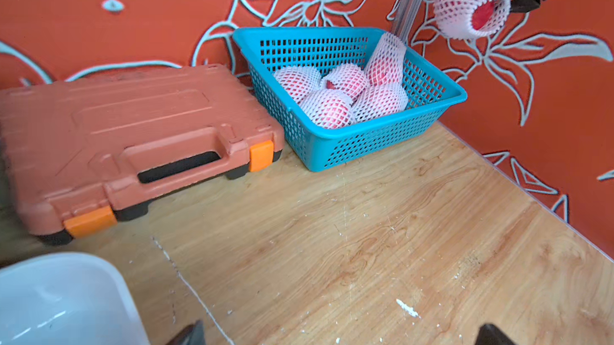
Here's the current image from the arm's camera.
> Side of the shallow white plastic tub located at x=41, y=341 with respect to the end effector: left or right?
Left!
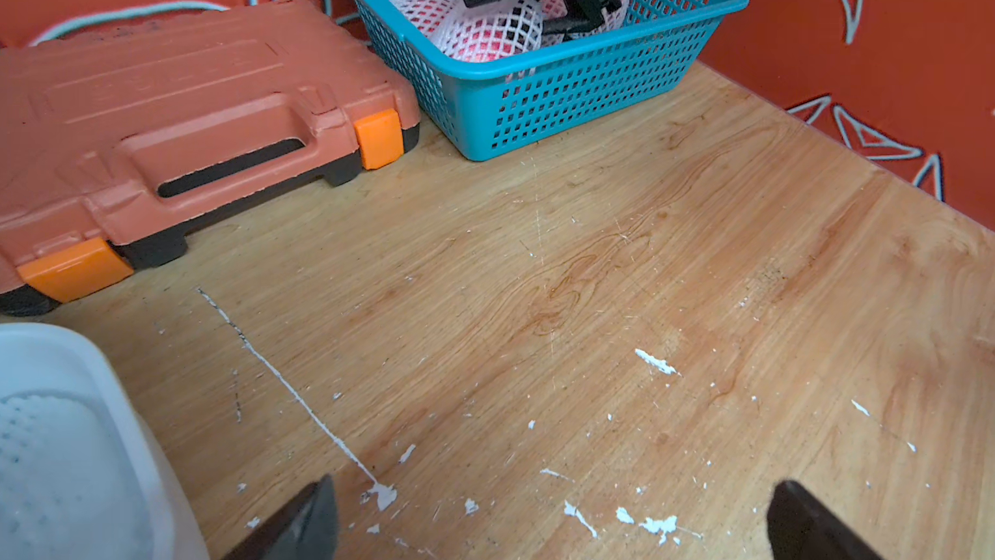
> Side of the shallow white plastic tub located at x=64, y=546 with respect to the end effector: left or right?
Left!
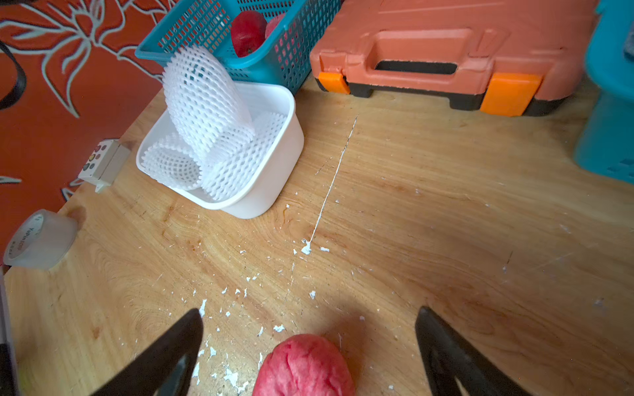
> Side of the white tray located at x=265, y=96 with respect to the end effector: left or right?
Left!
